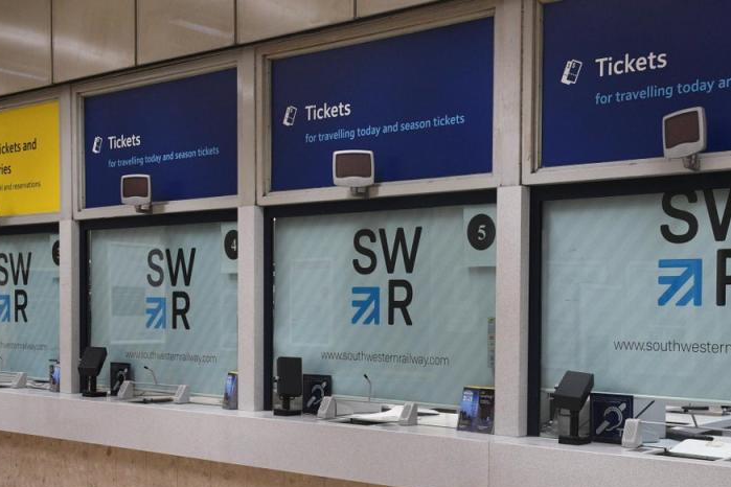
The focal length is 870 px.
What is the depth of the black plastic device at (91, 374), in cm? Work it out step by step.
Edges: (94, 346), (87, 396)
Actual span: about 35.6 cm
Span in the image = sqrt((94 - 87)^2 + (396 - 346)^2) = 50 px
Distance from the camera = focal length * actual span / span in the image = 870 * 35.6 / 50 = 619.4 cm
